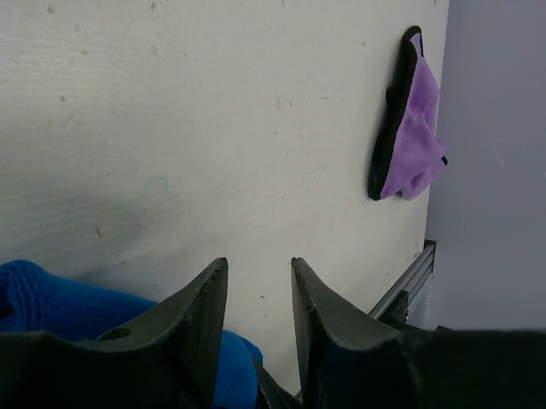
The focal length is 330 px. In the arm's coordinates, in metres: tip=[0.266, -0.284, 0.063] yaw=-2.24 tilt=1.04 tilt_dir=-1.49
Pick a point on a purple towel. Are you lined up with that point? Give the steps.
Purple towel: pixel (408, 161)
Spot straight below the gripper: (181, 237)
Offset right in the image ≈ 0.273 m
Offset up in the image ≈ 0.027 m
Image right, in the arm's axes = (cos(yaw), sin(yaw)) = (cos(-2.24), sin(-2.24)) = (-0.620, -0.784)
Image up, in the arm's axes = (-sin(yaw), cos(yaw)) = (0.784, -0.620)
Move = offset right * image right + offset up * image up = 0.273 * (-0.620, -0.784) + 0.027 * (0.784, -0.620) = (-0.148, -0.231) m
New position = tip + move = (0.266, -0.284) + (-0.148, -0.231) = (0.118, -0.515) m
Distance to move = sqrt((-0.148)^2 + (-0.231)^2) = 0.274 m
Lined up (within 0.02 m)? 0.274 >= 0.02, so no
